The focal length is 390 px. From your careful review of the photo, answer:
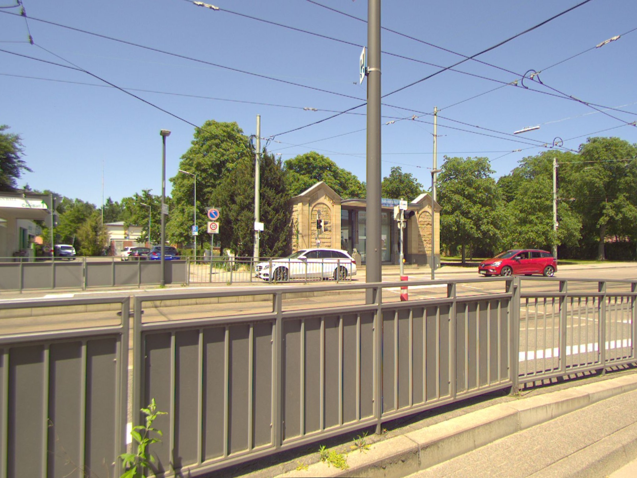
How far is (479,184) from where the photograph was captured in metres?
32.3

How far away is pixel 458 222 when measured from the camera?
3219 centimetres

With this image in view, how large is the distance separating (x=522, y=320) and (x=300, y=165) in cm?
3936

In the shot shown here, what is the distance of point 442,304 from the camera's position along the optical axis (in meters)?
9.93

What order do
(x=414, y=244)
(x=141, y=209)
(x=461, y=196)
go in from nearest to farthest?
(x=414, y=244), (x=461, y=196), (x=141, y=209)

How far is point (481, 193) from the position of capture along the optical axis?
3189 centimetres

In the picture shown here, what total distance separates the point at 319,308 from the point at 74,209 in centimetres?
6896

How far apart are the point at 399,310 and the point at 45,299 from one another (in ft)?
25.6

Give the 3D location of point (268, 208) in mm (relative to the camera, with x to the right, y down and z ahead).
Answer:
(-3018, -1804, 23789)

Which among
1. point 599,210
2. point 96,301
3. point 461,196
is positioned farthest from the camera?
point 599,210

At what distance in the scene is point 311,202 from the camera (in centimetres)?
2446

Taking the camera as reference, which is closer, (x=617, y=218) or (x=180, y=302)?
(x=180, y=302)

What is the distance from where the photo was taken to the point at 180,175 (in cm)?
3871

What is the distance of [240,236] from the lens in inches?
914

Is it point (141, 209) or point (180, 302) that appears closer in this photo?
point (180, 302)

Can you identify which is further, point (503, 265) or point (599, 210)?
point (599, 210)

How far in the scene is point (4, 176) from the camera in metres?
25.6

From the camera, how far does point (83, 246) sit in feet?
211

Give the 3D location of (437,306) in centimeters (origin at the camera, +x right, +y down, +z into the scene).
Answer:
(295, 161, 962)

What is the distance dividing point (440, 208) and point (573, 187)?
21.8 meters

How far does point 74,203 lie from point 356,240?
192ft

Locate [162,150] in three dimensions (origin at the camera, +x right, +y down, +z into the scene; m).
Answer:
(-4.82, -2.63, 12.24)

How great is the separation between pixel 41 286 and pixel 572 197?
51986 mm
